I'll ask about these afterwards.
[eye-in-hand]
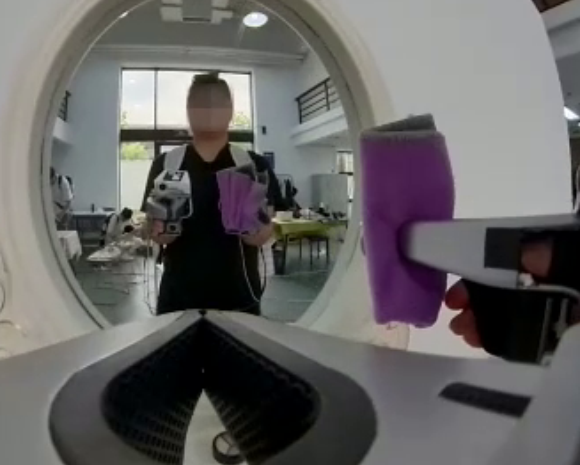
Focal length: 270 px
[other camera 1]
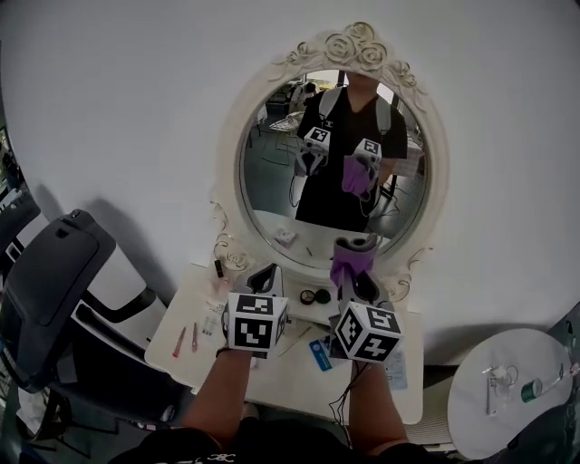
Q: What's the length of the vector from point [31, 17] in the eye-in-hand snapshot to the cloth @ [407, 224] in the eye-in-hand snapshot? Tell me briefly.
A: Roughly 17.1 inches.
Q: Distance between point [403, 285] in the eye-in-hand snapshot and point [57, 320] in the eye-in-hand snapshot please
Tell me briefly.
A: Estimated: 13.5 inches.
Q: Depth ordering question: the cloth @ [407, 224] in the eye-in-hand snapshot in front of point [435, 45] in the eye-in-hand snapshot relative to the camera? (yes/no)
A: yes
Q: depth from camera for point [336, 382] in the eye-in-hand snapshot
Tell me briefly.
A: 2.2 inches, roughly.
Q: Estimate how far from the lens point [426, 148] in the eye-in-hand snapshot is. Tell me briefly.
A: 6.1 inches or so.
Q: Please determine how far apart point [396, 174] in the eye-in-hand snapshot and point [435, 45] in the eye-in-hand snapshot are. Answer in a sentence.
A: The distance is about 17.6 inches.
